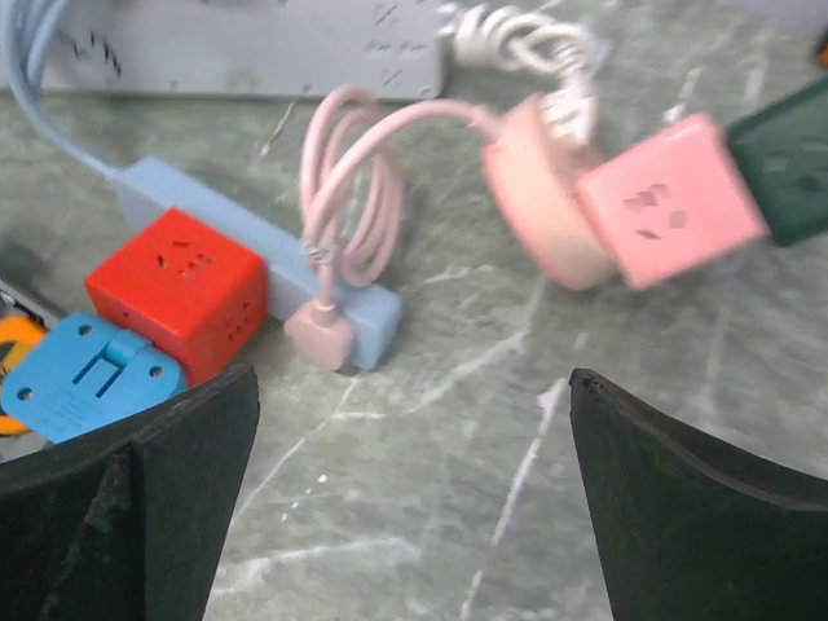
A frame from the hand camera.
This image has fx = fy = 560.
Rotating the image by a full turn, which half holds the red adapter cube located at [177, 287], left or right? left
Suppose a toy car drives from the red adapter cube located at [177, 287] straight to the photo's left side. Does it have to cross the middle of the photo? no
